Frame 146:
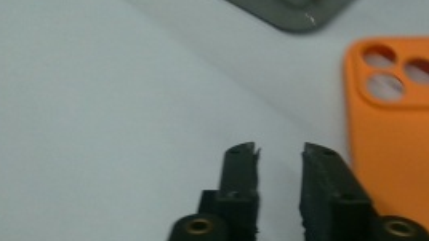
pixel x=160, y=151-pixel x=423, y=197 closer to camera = pixel x=423, y=197
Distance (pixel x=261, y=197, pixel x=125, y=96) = 9.2 cm
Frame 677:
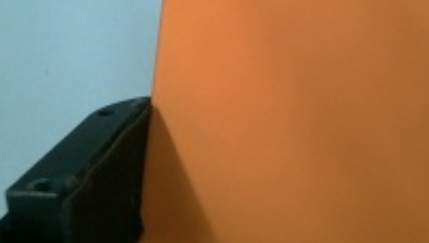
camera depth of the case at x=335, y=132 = 8.0 cm
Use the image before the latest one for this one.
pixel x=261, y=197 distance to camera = 14.6 cm
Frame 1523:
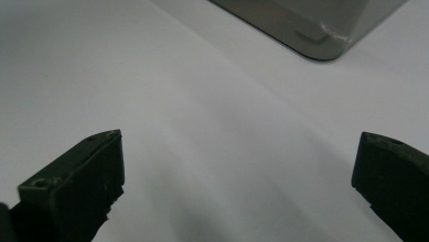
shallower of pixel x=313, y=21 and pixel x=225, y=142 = pixel x=225, y=142
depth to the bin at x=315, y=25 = 19.9 cm
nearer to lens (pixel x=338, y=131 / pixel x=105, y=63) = pixel x=338, y=131
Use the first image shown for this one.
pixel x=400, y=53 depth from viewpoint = 16.2 cm
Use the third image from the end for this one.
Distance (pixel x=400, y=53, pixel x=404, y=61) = 0.5 cm
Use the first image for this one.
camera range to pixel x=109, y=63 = 20.6 cm
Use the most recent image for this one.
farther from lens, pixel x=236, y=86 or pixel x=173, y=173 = pixel x=236, y=86
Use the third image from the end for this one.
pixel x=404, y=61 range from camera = 16.0 cm
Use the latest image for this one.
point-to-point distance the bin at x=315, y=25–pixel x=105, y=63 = 17.3 cm
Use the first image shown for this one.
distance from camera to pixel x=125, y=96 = 19.0 cm
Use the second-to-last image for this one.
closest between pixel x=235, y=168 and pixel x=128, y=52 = pixel x=235, y=168
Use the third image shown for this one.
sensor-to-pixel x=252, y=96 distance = 16.1 cm
